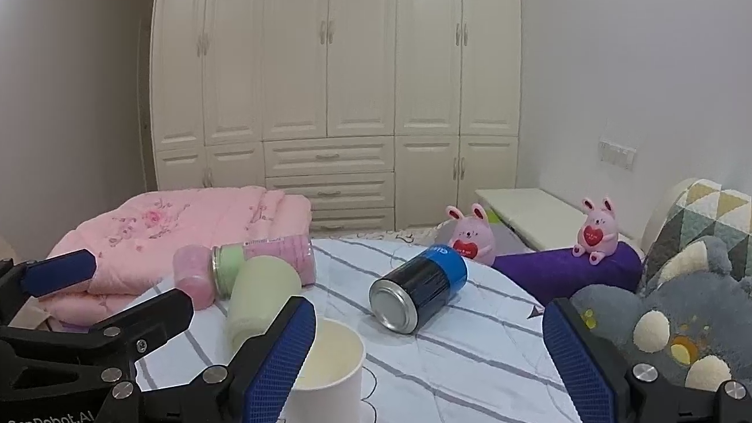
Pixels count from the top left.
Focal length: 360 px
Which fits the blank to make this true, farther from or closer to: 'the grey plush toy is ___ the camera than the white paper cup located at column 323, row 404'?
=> Farther from.
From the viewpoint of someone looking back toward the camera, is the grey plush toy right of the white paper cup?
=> No.
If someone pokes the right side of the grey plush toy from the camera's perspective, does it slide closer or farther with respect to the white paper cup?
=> Closer.
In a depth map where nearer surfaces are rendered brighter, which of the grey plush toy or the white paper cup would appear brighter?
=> The white paper cup.
